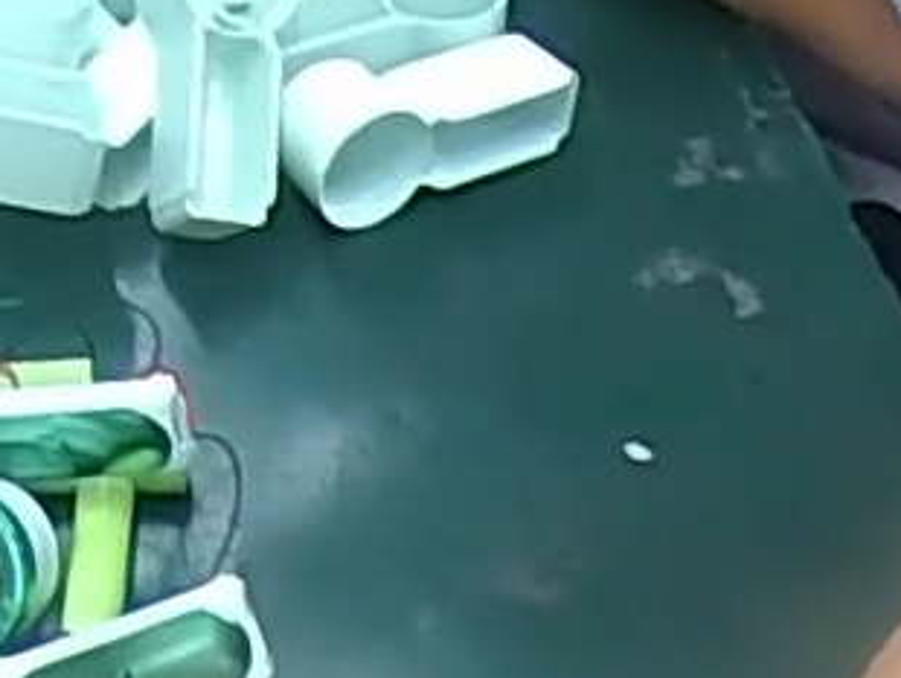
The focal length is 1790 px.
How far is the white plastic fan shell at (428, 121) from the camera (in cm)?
52.2
